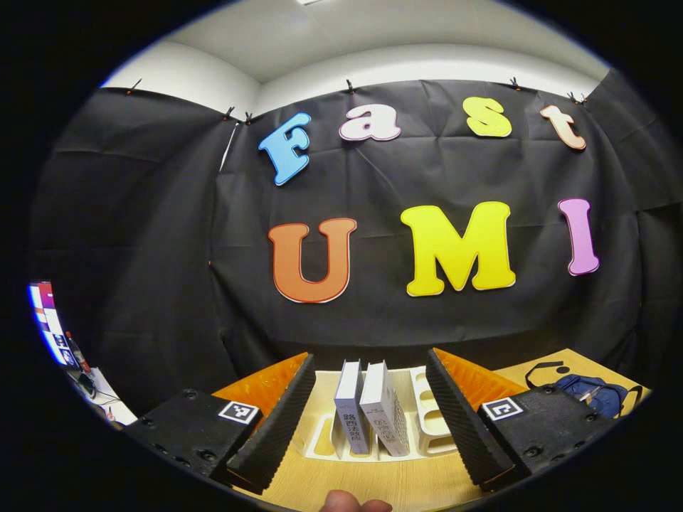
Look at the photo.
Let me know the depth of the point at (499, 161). About 52.8 centimeters.
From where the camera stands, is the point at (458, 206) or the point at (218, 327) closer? The point at (458, 206).
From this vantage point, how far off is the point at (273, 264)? About 67.6 centimeters.
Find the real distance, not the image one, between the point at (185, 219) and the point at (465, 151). About 94.6 centimeters.
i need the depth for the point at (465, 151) About 56.2 centimeters.
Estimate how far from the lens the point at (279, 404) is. About 8.3 centimeters.
